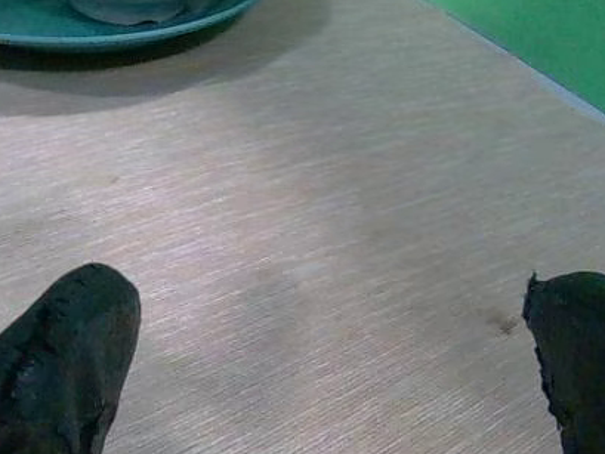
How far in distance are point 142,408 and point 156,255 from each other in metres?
0.065

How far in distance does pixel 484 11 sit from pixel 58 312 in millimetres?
384

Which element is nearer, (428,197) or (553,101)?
(428,197)

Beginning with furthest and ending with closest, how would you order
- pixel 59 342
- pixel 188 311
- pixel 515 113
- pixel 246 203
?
pixel 515 113, pixel 246 203, pixel 188 311, pixel 59 342

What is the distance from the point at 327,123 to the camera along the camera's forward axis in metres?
0.308

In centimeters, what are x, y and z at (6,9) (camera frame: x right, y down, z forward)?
(-16.4, -12.0, 33.4)

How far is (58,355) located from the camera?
2.89 inches

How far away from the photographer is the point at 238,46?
34.9cm

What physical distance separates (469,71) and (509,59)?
35 mm

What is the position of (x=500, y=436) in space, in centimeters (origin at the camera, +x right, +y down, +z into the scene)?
(6.5, 6.9, 19.5)

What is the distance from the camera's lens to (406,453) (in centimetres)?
18.8

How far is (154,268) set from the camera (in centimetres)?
22.9

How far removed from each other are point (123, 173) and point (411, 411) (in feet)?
0.516

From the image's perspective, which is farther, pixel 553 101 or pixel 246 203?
pixel 553 101

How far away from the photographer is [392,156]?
0.296m

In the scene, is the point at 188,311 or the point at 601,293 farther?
the point at 188,311

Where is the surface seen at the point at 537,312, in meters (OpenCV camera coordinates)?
(0.038, 0.014, 0.096)

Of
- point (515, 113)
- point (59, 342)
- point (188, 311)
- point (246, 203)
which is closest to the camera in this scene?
point (59, 342)

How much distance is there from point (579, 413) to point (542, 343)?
14 mm

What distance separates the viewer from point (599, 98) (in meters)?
0.353

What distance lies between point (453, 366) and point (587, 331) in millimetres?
136

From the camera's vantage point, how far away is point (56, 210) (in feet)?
0.799

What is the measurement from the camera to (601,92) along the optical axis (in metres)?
0.350
